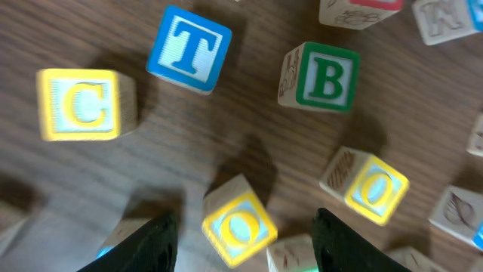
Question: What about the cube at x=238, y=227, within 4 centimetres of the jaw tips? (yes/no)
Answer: yes

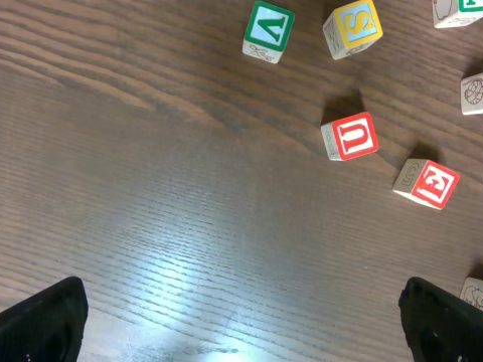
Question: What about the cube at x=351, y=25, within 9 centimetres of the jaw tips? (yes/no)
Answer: no

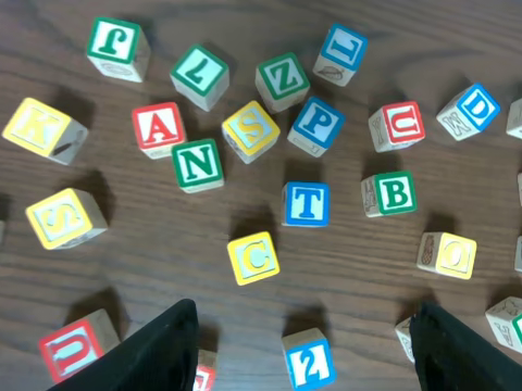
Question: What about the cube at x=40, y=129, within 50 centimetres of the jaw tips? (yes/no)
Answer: yes

